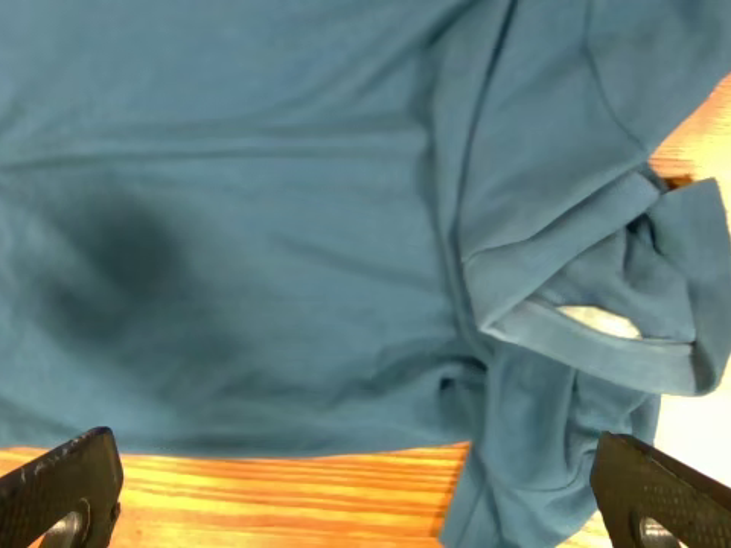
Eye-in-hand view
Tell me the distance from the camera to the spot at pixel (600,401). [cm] 33.2
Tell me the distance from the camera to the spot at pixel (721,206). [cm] 31.1
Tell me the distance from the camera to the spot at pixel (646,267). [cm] 31.0
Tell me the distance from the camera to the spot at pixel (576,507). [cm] 35.7
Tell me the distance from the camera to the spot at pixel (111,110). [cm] 36.3
